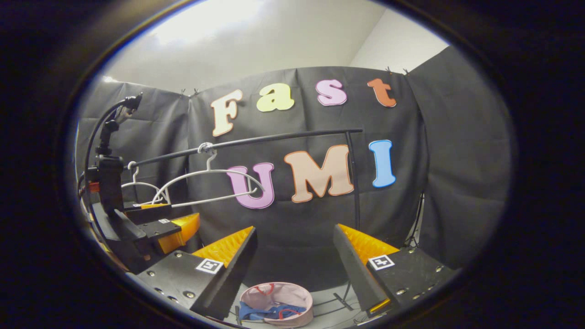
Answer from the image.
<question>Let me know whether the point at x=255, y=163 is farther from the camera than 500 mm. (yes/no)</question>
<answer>yes</answer>
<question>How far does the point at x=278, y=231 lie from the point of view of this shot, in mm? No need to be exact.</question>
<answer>773 mm</answer>
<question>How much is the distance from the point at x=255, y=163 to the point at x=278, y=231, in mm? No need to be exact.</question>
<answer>459 mm</answer>
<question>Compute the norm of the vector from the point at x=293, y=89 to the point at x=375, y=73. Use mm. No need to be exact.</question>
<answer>668 mm</answer>
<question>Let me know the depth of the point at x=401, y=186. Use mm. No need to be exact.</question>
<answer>700 mm</answer>
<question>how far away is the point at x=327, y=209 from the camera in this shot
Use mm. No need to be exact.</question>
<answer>756 mm</answer>
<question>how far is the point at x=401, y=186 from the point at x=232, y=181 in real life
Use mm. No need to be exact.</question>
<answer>1017 mm</answer>
